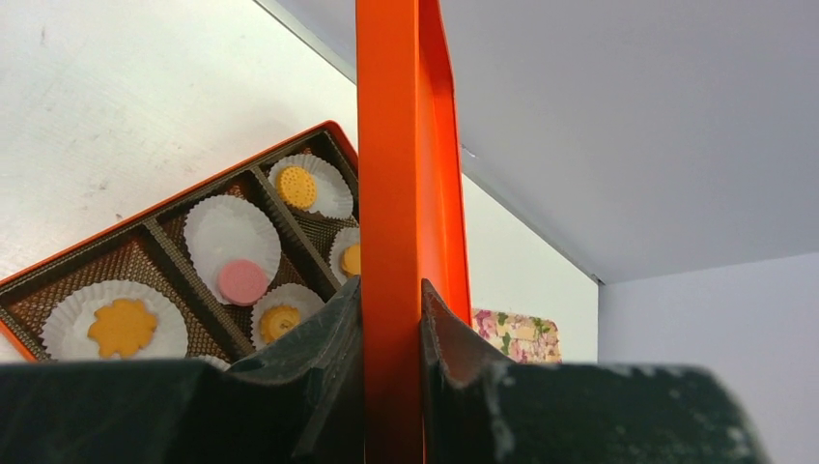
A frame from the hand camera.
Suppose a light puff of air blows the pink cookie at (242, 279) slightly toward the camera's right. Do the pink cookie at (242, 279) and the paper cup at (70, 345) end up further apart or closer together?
further apart
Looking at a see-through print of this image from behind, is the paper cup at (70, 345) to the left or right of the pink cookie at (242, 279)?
right
